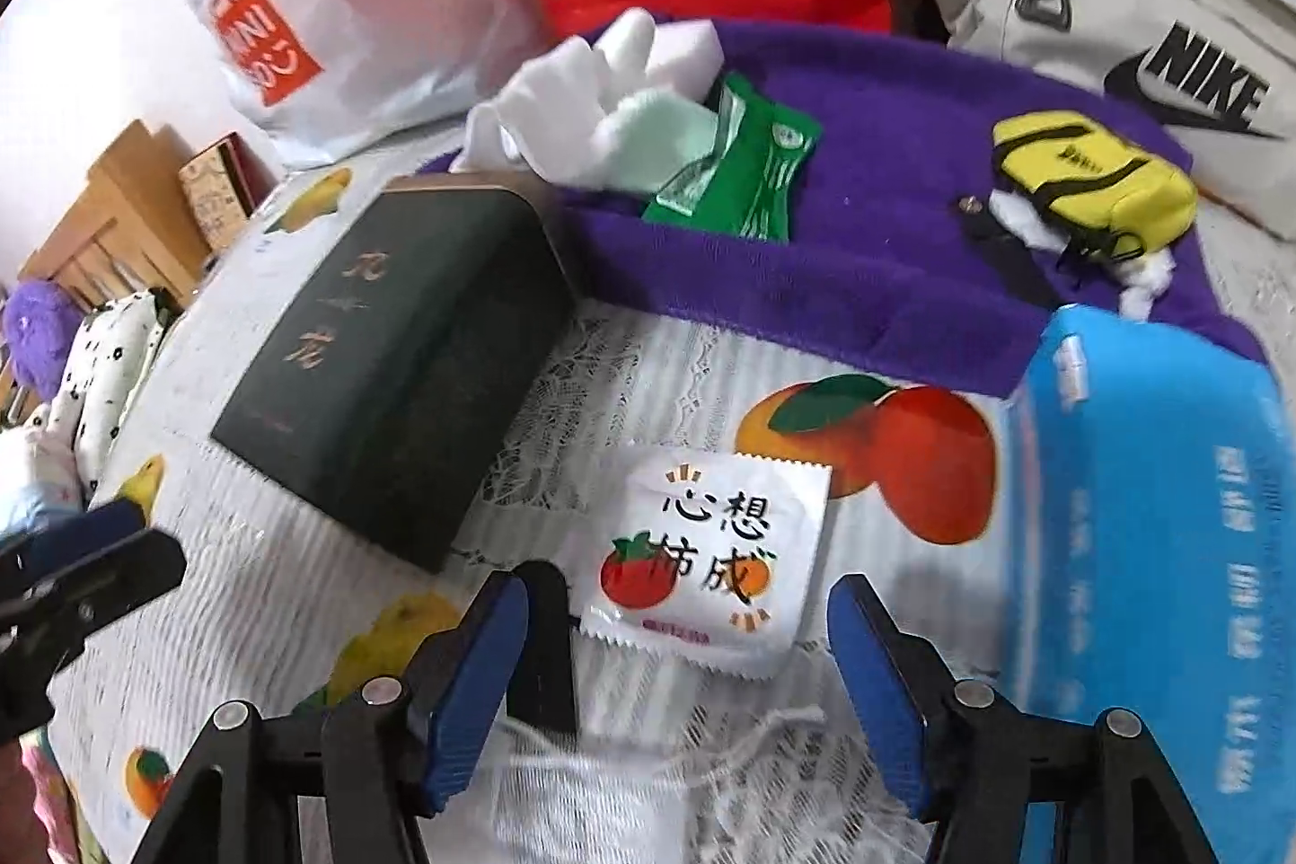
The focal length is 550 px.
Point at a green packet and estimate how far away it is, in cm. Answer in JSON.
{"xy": [739, 171], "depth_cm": 20.2}
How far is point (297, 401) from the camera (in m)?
0.126
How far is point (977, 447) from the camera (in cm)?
15.6
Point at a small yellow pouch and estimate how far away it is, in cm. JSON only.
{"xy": [1094, 189], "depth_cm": 15.4}
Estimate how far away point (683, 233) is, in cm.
16.5
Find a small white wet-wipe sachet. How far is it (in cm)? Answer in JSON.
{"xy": [712, 566], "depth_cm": 15.1}
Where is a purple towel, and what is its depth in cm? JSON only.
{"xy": [865, 224], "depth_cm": 20.1}
